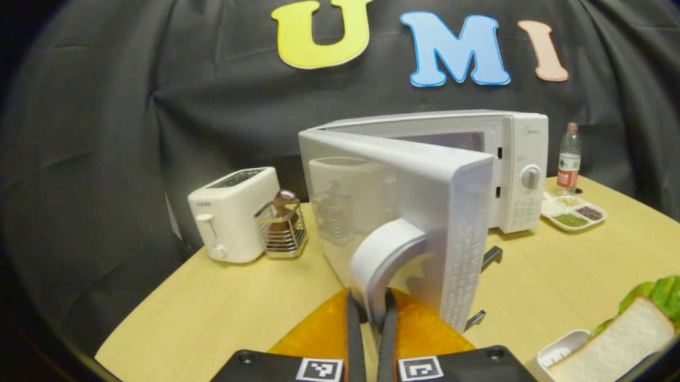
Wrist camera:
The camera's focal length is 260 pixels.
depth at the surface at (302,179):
80.0 centimeters
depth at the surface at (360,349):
8.2 centimeters
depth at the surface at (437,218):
10.5 centimeters
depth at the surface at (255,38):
67.1 centimeters
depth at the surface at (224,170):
80.4 centimeters
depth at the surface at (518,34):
58.5 centimeters
